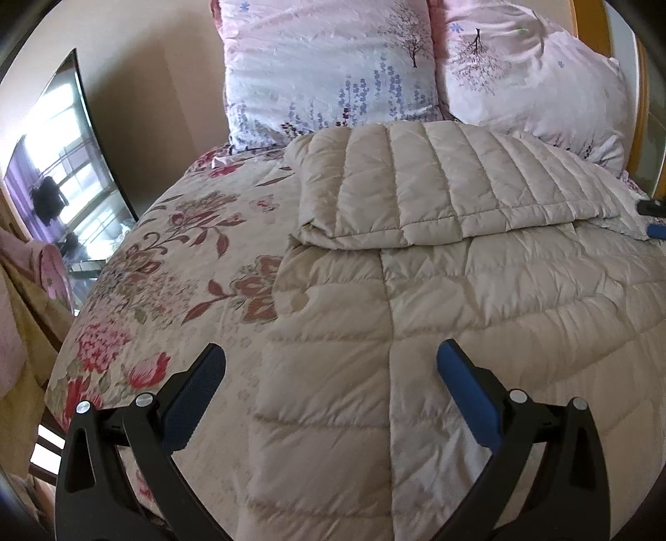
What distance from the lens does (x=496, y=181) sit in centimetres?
17.5

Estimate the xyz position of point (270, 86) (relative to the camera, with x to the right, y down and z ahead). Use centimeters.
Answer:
(-10.1, -30.9, 34.1)

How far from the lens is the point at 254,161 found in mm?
397

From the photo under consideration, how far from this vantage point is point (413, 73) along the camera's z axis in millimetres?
304

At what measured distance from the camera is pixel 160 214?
0.317m

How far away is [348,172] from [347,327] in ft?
0.421

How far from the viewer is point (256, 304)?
0.180m

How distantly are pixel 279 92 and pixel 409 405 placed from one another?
1.478 ft

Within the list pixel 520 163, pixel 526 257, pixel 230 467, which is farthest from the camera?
pixel 520 163

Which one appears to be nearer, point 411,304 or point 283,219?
point 411,304

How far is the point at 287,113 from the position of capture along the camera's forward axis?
1.209ft

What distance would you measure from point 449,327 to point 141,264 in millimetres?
308

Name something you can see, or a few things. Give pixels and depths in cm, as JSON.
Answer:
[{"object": "quilted jacket", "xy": [437, 291], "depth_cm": 14.7}, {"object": "pillows", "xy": [333, 71], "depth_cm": 31.7}, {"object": "floral bedspread", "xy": [175, 258], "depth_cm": 23.7}]

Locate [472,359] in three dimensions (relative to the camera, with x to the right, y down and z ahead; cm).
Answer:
(6.9, 4.4, 10.7)

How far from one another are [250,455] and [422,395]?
0.296 ft

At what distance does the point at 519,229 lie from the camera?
0.559 feet

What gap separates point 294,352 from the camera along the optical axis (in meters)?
0.132

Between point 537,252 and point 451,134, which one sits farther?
point 451,134
